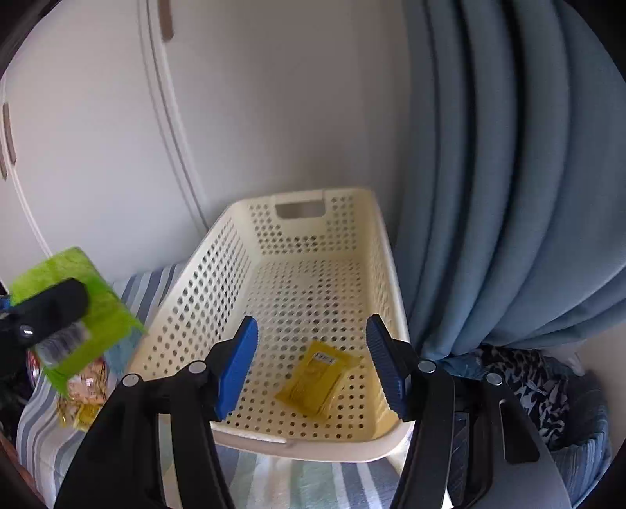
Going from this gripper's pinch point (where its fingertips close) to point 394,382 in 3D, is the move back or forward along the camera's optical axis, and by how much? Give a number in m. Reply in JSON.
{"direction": "back", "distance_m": 0.055}

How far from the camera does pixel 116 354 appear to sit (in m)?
0.220

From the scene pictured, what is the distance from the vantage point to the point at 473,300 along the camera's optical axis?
1.002 ft

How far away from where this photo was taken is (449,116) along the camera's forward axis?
0.205 m

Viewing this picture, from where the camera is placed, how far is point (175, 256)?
407mm

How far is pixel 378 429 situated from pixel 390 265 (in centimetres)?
13.9

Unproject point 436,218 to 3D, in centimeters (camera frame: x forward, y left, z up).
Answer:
(30.2, -16.8, 5.6)

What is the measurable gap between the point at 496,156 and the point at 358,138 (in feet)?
0.767

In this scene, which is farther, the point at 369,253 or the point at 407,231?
the point at 407,231

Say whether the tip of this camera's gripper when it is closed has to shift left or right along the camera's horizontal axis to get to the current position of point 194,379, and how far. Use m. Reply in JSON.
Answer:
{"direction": "left", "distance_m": 0.042}

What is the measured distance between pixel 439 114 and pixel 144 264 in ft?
1.794

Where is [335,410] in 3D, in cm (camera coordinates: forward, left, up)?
(18.7, -1.9, -13.7)

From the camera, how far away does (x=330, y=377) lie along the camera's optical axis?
0.202 meters

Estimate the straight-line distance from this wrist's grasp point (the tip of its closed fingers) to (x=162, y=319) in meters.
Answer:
0.136

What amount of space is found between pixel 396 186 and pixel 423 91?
22.7 cm

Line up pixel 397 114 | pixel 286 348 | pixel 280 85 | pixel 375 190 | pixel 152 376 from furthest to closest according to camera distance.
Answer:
pixel 375 190 > pixel 397 114 > pixel 280 85 > pixel 286 348 > pixel 152 376

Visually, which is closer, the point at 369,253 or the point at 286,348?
the point at 286,348

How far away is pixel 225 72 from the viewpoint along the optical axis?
0.819 feet

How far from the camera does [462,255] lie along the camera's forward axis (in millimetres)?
283

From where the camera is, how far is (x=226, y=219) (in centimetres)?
29.2

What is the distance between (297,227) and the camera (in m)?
0.333

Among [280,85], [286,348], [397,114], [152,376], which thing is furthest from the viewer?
[397,114]

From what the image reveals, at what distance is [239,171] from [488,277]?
40.5cm

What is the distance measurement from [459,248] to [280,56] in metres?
0.374

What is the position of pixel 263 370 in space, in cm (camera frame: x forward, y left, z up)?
(23.1, 5.3, -11.8)

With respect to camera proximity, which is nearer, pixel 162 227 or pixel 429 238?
pixel 429 238

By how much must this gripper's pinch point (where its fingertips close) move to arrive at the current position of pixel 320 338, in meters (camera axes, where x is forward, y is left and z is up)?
(0.124, -0.005, -0.051)
